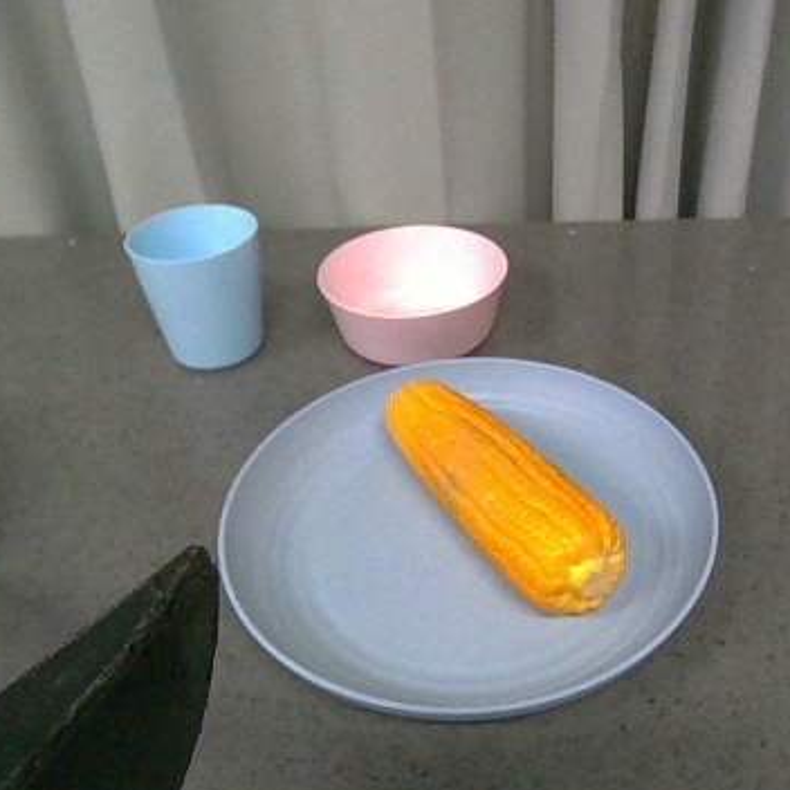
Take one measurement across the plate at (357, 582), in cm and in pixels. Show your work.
Real span: about 21.8 cm
Edge pixels: (218, 538), (717, 538)
Apparent span = 717 - 218 = 499 px
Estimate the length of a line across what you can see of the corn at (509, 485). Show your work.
Real span: about 4.8 cm
Edge pixels: (465, 530), (541, 454)
Apparent span = sqrt((541 - 465)^2 + (530 - 454)^2) = 107 px
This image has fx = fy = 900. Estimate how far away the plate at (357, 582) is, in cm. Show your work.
Distance = focal length * real span / apparent span = 900 * 21.8 / 499 = 39.3 cm
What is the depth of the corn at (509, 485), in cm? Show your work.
Distance = focal length * real span / apparent span = 900 * 4.8 / 107 = 40.4 cm
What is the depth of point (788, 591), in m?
0.398
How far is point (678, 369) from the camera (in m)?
0.551
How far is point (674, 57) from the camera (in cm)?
64.4
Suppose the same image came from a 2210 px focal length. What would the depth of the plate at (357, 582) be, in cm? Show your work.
Distance = focal length * real span / apparent span = 2210 * 21.8 / 499 = 96.5 cm
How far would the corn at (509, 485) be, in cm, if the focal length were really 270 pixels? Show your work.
Distance = focal length * real span / apparent span = 270 * 4.8 / 107 = 12.1 cm
